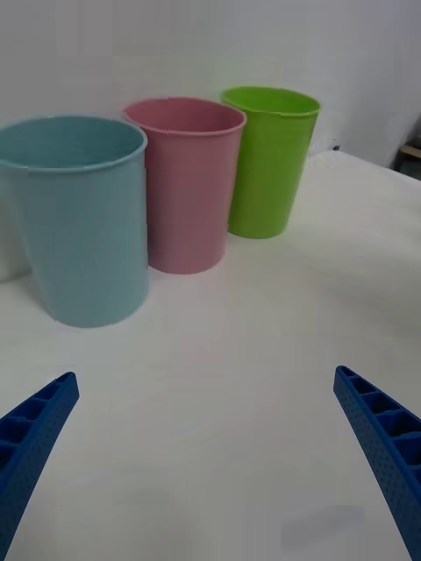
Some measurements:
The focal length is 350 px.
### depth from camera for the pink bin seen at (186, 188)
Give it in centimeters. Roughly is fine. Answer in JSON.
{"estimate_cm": 45}

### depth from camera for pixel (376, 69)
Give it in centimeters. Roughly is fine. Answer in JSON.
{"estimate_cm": 97}

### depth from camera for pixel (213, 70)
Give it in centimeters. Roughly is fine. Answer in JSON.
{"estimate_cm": 57}

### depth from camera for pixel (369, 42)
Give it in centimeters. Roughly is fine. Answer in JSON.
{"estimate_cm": 87}

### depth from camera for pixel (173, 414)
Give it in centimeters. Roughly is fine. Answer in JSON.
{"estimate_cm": 37}

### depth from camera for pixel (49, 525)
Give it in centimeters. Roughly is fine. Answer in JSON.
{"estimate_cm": 29}

